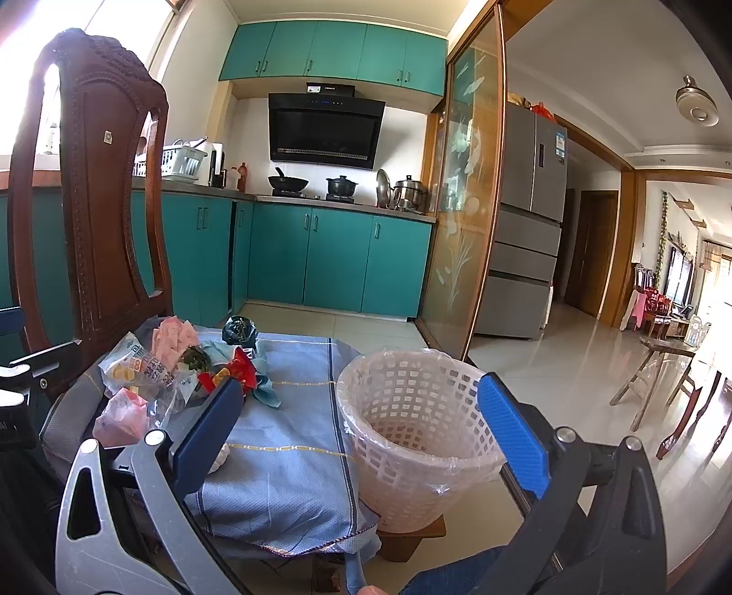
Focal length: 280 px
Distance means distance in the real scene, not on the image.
line length pixel <396, 106> to pixel <590, 278> ... 3.96 metres.
pixel <134, 384> depth (from camera) ... 0.27 metres.
closer to camera (pixel <237, 257> vs pixel <396, 106>) ... Pixel <237, 257>.
pixel <590, 278> z distance from camera ... 3.50 metres.
